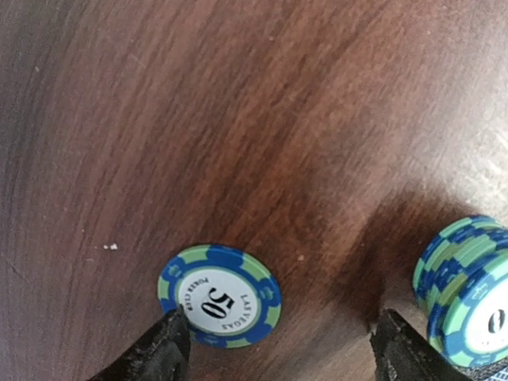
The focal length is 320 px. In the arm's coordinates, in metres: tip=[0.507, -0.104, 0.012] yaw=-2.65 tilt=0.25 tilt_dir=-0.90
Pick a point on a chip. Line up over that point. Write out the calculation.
Chip: pixel (228, 293)
Spot straight below the gripper: (282, 321)
Error right in the picture: about -0.016 m
Error up in the picture: about 0.013 m
Picture right, in the arm's axes = (cos(yaw), sin(yaw)) = (cos(-2.65), sin(-2.65)) = (-0.882, -0.472)
Picture up, in the arm's axes = (-sin(yaw), cos(yaw)) = (0.472, -0.882)
Move = error right * picture right + error up * picture up = -0.016 * (-0.882, -0.472) + 0.013 * (0.472, -0.882) = (0.020, -0.004) m
New position = tip + move = (0.507, -0.104) + (0.020, -0.004) = (0.527, -0.108) m
Distance to move = sqrt(0.020^2 + (-0.004)^2) = 0.02040 m
Lined up already (within 0.02 m)? 0.02040 >= 0.02, so no
